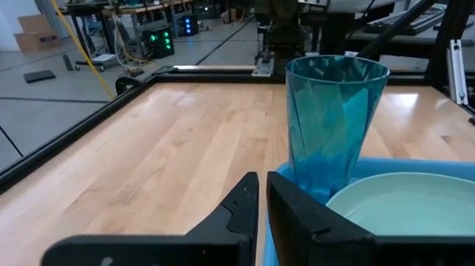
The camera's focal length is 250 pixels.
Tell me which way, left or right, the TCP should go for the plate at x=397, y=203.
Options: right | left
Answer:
right
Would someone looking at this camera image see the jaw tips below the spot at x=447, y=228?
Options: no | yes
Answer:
no
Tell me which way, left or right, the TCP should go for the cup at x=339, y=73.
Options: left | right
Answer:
right
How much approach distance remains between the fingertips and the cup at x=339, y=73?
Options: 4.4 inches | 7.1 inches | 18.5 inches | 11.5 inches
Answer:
7.1 inches
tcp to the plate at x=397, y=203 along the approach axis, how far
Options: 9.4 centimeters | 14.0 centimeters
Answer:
14.0 centimeters
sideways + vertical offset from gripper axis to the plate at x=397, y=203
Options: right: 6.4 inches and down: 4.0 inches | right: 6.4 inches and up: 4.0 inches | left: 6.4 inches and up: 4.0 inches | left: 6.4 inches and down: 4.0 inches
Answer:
right: 6.4 inches and down: 4.0 inches
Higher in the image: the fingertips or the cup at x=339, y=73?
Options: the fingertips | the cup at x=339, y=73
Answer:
the cup at x=339, y=73
